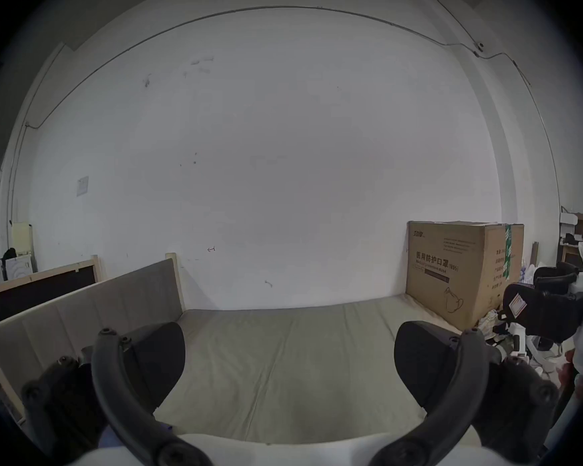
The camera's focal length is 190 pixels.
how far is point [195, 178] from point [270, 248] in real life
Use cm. Around 63.1 cm, point to point.
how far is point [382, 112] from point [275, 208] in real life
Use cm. Around 99.8 cm, point to point.
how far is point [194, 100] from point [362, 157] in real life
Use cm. Around 119.2 cm, point to point.
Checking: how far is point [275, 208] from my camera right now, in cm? Its depth is about 106.4 cm.
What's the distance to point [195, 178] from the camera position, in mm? Somewhere near 1033 mm.
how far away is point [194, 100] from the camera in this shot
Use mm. Point [194, 100] sits about 992 mm away.
